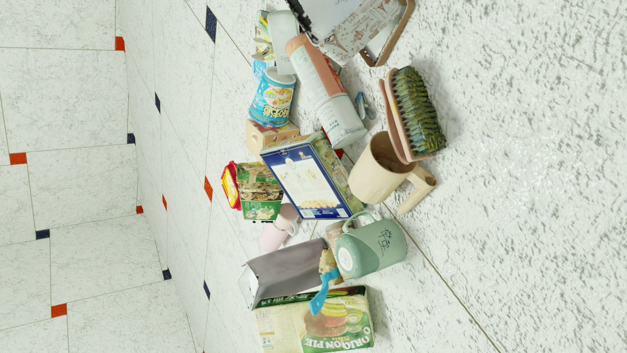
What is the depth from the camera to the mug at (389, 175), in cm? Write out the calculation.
Opposite edges: (361, 153), (414, 206)
True size across the line of sight ≈ 12.4 cm
Size in pixels = √((414 − 361)² + (206 − 153)²) = 75 px
Focal length ≈ 450 px
Depth = focal length × true size ÷ size in pixels = 450 × 12.4 ÷ 75 = 74.4 cm
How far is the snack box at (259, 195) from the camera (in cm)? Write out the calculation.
Opposite edges: (258, 162), (258, 220)
True size across the line of sight ≈ 14.0 cm
Size in pixels = 220 − 162 = 58 px
Depth = focal length × true size ÷ size in pixels = 450 × 14.0 ÷ 58 = 108.6 cm
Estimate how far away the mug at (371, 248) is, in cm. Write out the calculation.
Opposite edges: (334, 247), (407, 247)
True size across the line of sight ≈ 13.1 cm
Size in pixels = 407 − 334 = 73 px
Depth = focal length × true size ÷ size in pixels = 450 × 13.1 ÷ 73 = 80.8 cm
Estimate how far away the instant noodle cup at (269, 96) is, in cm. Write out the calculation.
Opposite edges: (287, 74), (267, 127)
True size across the line of sight ≈ 12.8 cm
Size in pixels = √((287 − 267)² + (127 − 74)²) = 57 px
Depth = focal length × true size ÷ size in pixels = 450 × 12.8 ÷ 57 = 101.1 cm
